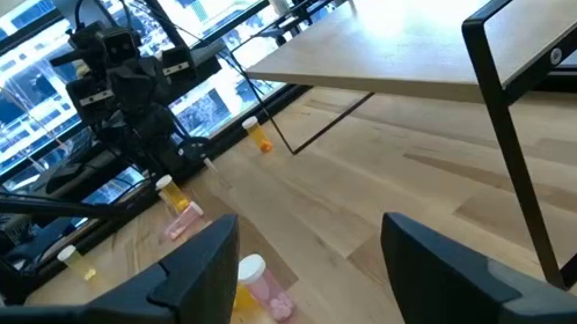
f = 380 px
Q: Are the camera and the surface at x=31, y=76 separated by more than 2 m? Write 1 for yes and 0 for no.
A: 1
